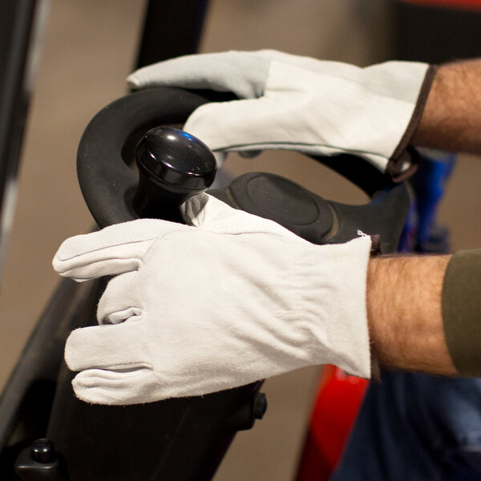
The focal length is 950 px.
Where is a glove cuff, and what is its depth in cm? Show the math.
Position in the image: (337, 305)
Endpoints: (330, 245), (343, 369)
Span in the image = sqrt((343 - 330)^2 + (369 - 245)^2) = 125 px
Real span: about 8.3 cm
Distance from the camera = focal length * real span / span in the image = 950 * 8.3 / 125 = 63.1 cm
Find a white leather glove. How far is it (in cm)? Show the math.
Position in the image: (212, 305)
Endpoints: (72, 332), (363, 293)
Span in the image = sqrt((363 - 72)^2 + (332 - 293)^2) = 294 px
Real span: about 19.6 cm
Distance from the camera = focal length * real span / span in the image = 950 * 19.6 / 294 = 63.3 cm
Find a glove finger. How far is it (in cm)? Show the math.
Position in the image: (208, 74)
Endpoints: (127, 78), (266, 72)
Span in the image = sqrt((266 - 127)^2 + (78 - 72)^2) = 139 px
Real span: about 11.7 cm
Distance from the camera = focal length * real span / span in the image = 950 * 11.7 / 139 = 80.0 cm
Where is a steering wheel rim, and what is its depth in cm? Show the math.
Position in the image: (137, 121)
Endpoints: (79, 147), (392, 183)
Span in the image = sqrt((392 - 79)^2 + (183 - 147)^2) = 315 px
Real span: about 23.9 cm
Distance from the camera = focal length * real span / span in the image = 950 * 23.9 / 315 = 72.1 cm
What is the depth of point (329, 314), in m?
0.635
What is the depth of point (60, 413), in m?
0.718
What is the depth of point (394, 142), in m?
0.799
